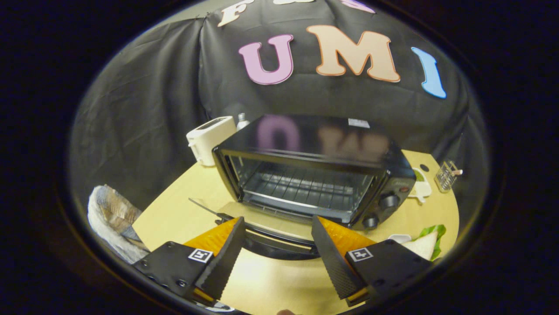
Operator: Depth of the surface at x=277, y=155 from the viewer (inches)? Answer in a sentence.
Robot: From the viewpoint of this photo, the surface at x=277, y=155 is 7.7 inches away.
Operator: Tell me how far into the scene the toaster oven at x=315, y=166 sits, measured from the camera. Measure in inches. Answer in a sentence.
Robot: The distance from the camera to the toaster oven at x=315, y=166 is 7.2 inches.
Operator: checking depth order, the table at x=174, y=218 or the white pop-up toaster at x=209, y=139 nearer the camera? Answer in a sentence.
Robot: Between the table at x=174, y=218 and the white pop-up toaster at x=209, y=139, the one closer to the camera is the table.
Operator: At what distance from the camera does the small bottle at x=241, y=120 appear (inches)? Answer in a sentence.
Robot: The distance from the camera to the small bottle at x=241, y=120 is 18.4 inches.
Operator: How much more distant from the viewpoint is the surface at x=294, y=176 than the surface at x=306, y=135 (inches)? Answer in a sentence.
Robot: With the surface at x=306, y=135 set to zero depth, the surface at x=294, y=176 sits at 5.1 inches.
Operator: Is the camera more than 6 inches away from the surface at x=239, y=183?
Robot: Yes
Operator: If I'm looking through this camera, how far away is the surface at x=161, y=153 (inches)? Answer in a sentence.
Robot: Measured from the camera, the surface at x=161, y=153 is 21.1 inches away.
